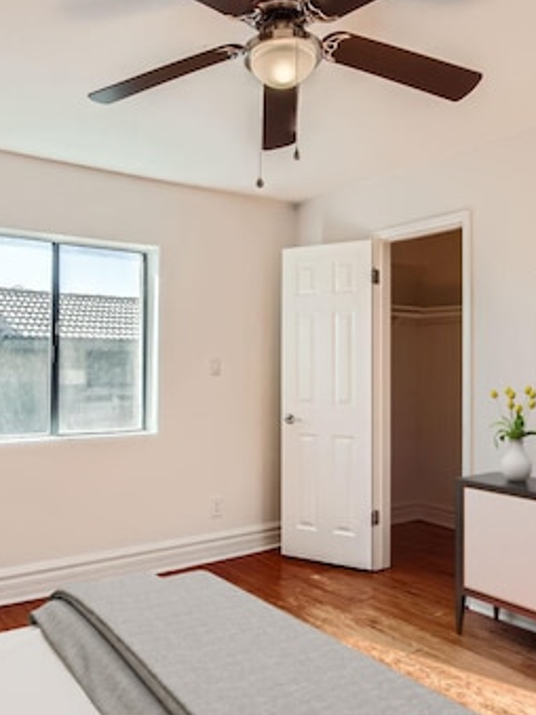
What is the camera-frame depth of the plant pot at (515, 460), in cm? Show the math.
Edge pixels: (515, 440), (515, 481)
Actual span across the view ≈ 19.4 cm
Apparent span = 481 - 440 = 41 px
Focal length ≈ 640 px
Depth = focal length · actual span / apparent span = 640 · 19.4 / 41 = 302.8 cm
